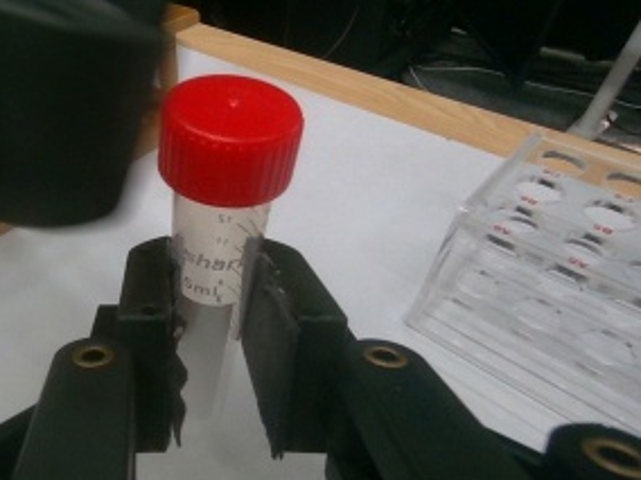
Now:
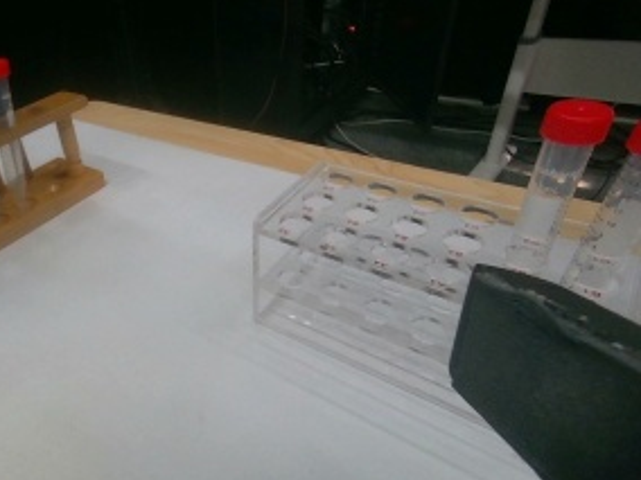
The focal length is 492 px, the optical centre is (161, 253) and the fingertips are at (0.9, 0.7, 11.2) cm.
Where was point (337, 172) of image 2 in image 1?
[557, 151]
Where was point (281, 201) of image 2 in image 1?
[490, 186]
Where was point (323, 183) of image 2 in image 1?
[539, 165]
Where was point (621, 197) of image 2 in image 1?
out of view
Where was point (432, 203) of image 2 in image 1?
out of view
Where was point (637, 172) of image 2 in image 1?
out of view
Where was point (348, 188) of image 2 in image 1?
[579, 176]
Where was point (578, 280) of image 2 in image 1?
out of view
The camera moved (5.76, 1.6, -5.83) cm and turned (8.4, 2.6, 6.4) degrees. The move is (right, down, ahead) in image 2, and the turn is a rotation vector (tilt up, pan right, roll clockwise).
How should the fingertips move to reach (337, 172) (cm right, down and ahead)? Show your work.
In image 1: (557, 151)
Lens distortion: small
Without the rotation = (557, 151) rotated by (-8.4, -2.6, -6.4) degrees = (503, 187)
Shift in x = 503 - 337 = 166 px
Pixels from centre = 503 - 161 = 342 px
Depth = (focal length × move right - pixels from centre × move ahead) / shift = (492 × 5.76 - 342 × (-5.83)) / 166 = (2833.92 - (-1993.86)) / 166 = 4827.78 / 166 = 29.1 cm
Right of the camera = (x - centre x) × depth / focal length = (337 - 161) × 29.1 / 492 = 10.4 cm
Down from the camera = (y - centre y) × depth / focal length = (172 - 253) × 29.1 / 492 = -4.8 cm
From the fingertips = (right, down, depth) - fingertips = (10.4, -4.8, 29.1) - (0.9, 0.7, 11.2) = (9.5, -5.5, 17.9) cm
Would closing now pinch that exact spot? no
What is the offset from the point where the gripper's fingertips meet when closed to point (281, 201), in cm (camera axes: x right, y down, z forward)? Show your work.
In image 1: (490, 186)
Lens distortion: small
Without the rotation = (490, 186) rotated by (-8.4, -2.6, -6.4) degrees = (449, 226)
Shift in x = 449 - 281 = 168 px
Pixels from centre = 449 - 161 = 288 px
Depth = (focal length × move right - pixels from centre × move ahead) / shift = (492 × 5.76 - 288 × (-5.83)) / 168 = (2833.92 - (-1679.04)) / 168 = 4512.96 / 168 = 26.9 cm
Right of the camera = (x - centre x) × depth / focal length = (281 - 161) × 26.9 / 492 = 6.6 cm
Down from the camera = (y - centre y) × depth / focal length = (201 - 253) × 26.9 / 492 = -2.8 cm
From the fingertips = (right, down, depth) - fingertips = (6.6, -2.8, 26.9) - (0.9, 0.7, 11.2) = (5.7, -3.5, 15.7) cm
Would closing now pinch that exact spot? no
